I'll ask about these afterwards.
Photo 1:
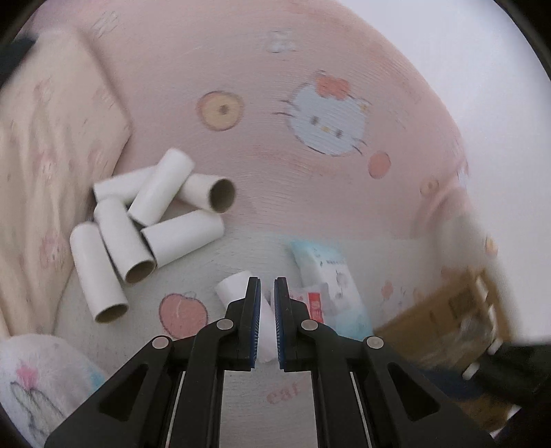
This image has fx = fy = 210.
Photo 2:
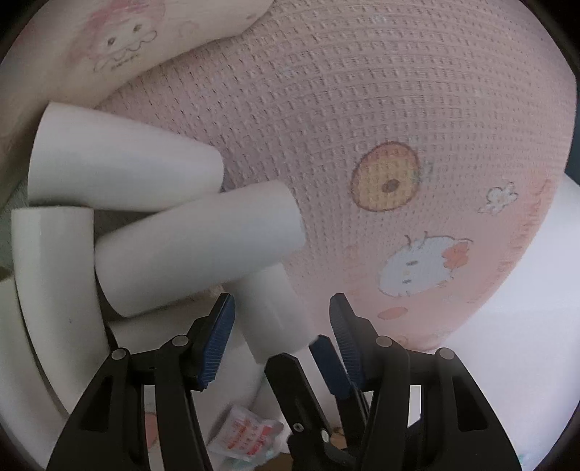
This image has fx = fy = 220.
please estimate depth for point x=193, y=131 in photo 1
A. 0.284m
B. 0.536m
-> A
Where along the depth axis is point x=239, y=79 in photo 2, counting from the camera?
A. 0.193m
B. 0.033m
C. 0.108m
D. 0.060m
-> C
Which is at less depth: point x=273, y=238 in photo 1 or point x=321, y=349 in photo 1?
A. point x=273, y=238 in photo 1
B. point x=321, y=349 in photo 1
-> B
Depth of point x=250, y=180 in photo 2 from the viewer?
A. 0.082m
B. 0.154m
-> B
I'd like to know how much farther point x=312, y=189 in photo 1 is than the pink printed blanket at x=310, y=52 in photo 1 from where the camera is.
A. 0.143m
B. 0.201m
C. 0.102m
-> A
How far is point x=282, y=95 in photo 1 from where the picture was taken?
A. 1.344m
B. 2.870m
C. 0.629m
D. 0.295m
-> D
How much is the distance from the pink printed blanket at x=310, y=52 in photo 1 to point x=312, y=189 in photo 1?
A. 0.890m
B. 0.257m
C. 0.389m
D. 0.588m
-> B
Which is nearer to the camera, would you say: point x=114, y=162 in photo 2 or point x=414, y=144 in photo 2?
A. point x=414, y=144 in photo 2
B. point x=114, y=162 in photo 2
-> B
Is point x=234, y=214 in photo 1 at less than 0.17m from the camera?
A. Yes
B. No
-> B
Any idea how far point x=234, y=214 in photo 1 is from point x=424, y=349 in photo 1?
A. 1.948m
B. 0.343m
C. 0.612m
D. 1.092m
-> B
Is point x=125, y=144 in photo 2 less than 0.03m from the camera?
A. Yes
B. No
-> B
